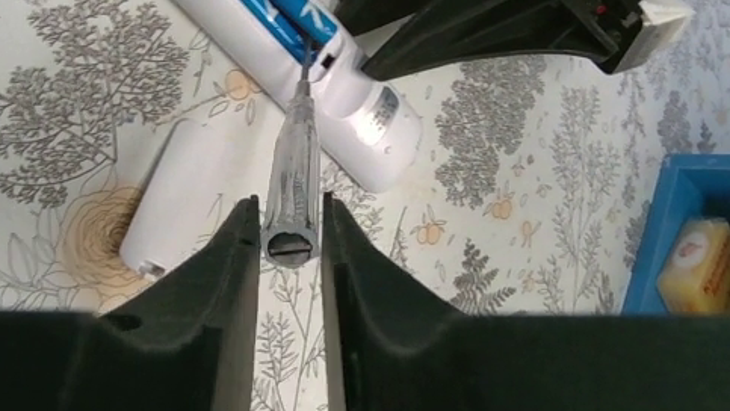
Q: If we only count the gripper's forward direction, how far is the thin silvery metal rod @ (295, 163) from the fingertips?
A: 1.2 centimetres
